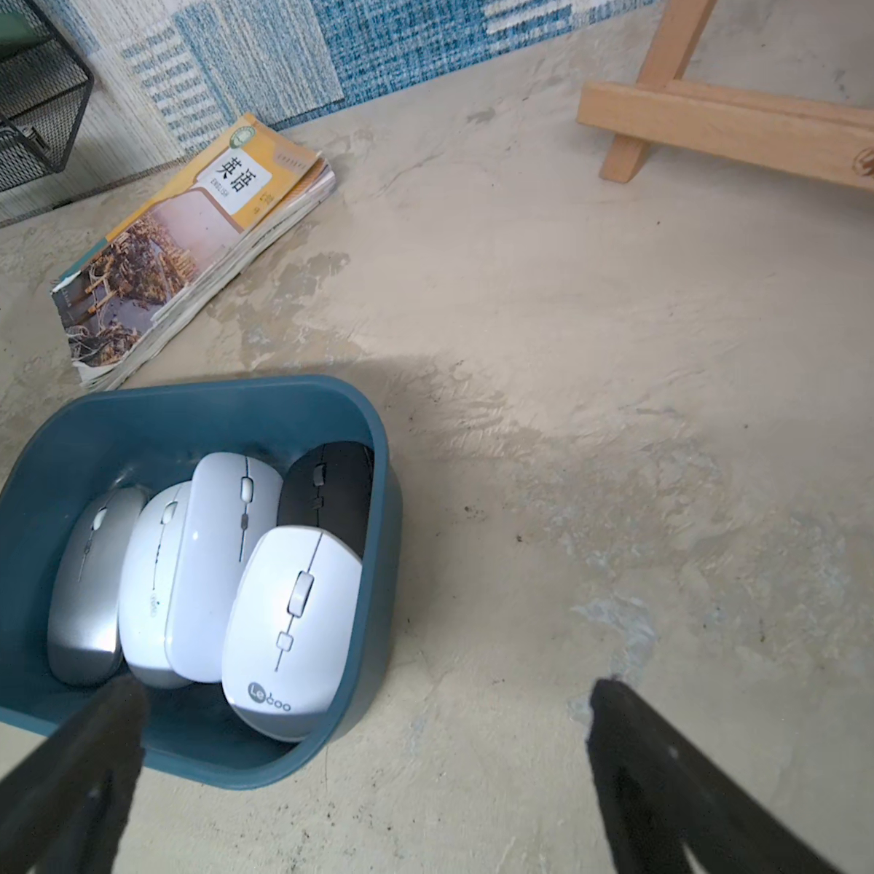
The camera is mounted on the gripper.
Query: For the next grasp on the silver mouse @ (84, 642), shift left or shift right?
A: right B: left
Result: B
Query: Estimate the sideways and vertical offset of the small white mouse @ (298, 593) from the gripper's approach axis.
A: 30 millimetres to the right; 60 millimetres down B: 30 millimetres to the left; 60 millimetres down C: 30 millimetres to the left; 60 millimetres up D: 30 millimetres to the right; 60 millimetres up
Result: B
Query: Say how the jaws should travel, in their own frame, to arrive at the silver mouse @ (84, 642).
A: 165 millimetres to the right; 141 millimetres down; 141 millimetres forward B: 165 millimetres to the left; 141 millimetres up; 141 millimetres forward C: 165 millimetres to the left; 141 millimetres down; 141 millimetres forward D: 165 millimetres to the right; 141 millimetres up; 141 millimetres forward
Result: C
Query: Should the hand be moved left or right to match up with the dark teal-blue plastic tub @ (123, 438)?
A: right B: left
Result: B
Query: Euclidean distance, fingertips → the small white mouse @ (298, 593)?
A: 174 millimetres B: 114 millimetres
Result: B
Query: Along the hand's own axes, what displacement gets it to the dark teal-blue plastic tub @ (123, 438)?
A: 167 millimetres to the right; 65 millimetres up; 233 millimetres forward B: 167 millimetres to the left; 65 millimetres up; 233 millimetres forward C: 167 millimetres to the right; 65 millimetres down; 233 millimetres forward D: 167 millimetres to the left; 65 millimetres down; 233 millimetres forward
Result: D
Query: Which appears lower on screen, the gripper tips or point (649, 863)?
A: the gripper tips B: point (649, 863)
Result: B
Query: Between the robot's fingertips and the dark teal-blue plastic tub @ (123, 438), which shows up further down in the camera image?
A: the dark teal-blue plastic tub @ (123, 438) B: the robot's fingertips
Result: B
